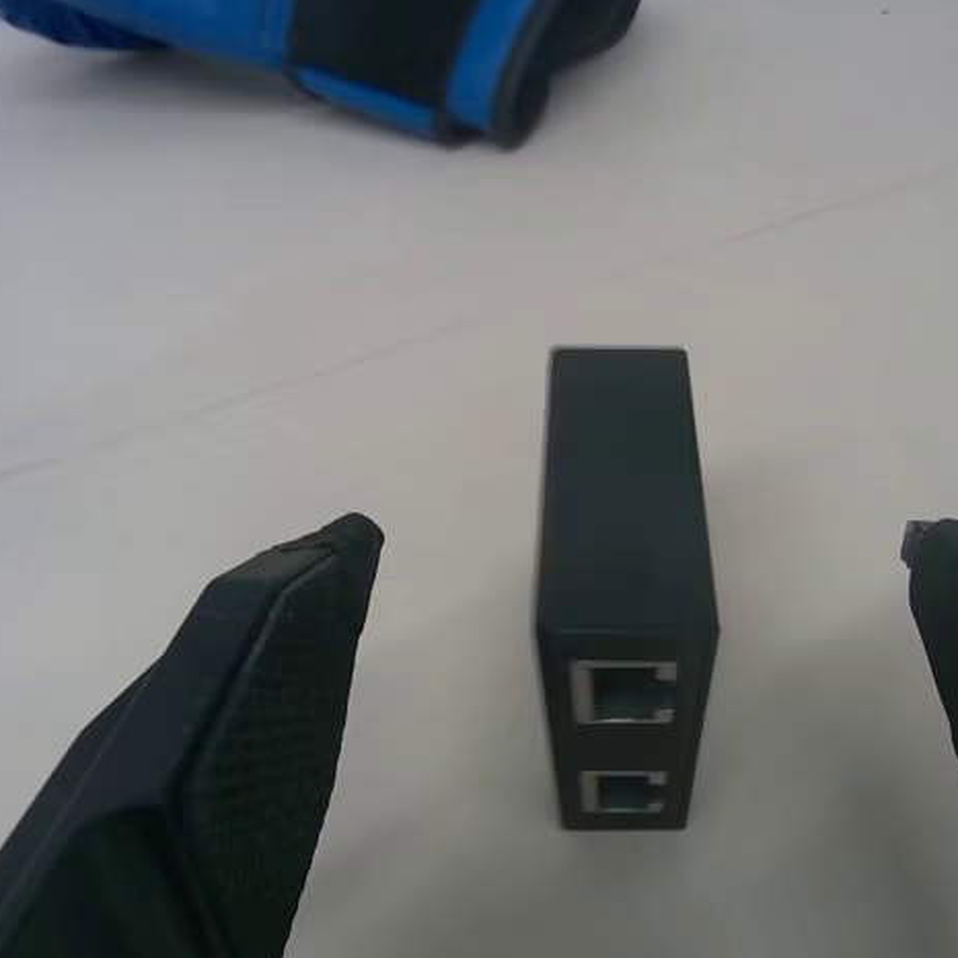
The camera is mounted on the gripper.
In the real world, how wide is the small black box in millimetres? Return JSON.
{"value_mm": 19}

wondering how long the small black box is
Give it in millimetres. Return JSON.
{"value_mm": 67}

